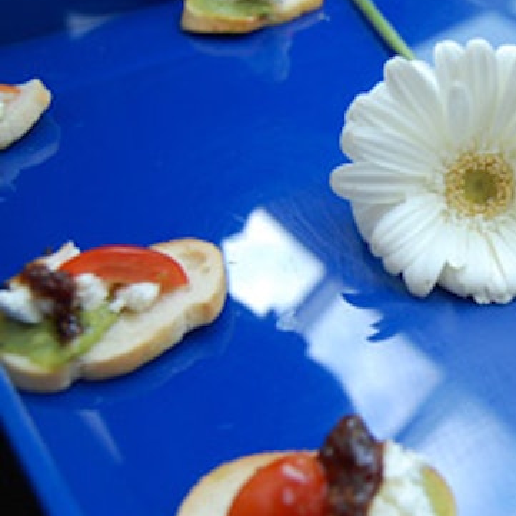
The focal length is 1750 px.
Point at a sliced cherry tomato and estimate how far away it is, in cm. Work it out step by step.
Location: (127, 266)
Edges: (63, 263), (185, 272)
Size in pixels = sqrt((185 - 63)^2 + (272 - 263)^2) = 122 px
Physical size ≈ 3.0 cm
Distance = focal length * physical size / size in pixels = 1750 * 3.0 / 122 = 43.0 cm
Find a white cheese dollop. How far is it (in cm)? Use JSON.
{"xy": [385, 513], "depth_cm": 36.1}
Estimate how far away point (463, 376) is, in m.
0.42
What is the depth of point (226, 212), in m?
0.47
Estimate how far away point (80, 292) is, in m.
0.42
